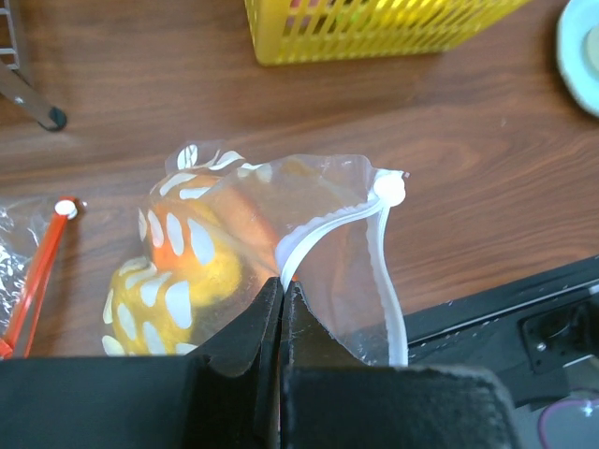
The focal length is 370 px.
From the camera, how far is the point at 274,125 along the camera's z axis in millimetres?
406

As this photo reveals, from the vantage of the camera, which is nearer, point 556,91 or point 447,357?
point 447,357

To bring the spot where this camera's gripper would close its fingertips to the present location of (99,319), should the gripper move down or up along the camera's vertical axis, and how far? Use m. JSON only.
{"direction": "down", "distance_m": 0.064}

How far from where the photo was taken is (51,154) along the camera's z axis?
349mm

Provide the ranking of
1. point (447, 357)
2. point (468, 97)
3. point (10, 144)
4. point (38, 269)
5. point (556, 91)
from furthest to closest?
point (556, 91)
point (468, 97)
point (447, 357)
point (10, 144)
point (38, 269)

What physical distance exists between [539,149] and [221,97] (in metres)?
0.425

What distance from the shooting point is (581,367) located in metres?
0.476

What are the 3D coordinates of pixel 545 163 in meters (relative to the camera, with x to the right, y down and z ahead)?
(0.329, -0.088, 0.495)

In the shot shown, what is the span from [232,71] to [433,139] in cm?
25.4

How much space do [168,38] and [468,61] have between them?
14.64 inches

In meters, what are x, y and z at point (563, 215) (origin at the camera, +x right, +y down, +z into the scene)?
(0.356, -0.016, 0.497)

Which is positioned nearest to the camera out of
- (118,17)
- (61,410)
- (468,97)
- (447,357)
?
(61,410)

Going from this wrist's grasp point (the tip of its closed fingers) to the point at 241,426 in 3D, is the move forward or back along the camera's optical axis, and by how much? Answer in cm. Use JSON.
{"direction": "back", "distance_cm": 9.2}

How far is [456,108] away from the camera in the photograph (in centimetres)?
46.6

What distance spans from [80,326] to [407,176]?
38.5 cm

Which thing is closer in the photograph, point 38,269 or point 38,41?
point 38,269

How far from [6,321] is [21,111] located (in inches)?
7.72

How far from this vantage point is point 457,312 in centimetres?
44.5

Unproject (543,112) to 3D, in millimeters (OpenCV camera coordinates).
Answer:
(331, -160, 501)

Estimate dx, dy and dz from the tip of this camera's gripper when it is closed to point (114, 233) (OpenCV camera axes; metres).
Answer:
(-0.180, -0.019, 0.209)

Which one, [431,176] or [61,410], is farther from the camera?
[431,176]

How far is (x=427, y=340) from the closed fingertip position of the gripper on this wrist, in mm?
340

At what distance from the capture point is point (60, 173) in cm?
34.9

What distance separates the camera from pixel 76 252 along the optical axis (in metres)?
0.348

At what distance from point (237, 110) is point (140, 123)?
100mm

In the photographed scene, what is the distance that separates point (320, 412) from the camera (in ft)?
0.106

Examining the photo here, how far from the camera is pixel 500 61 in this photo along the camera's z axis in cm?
48.9
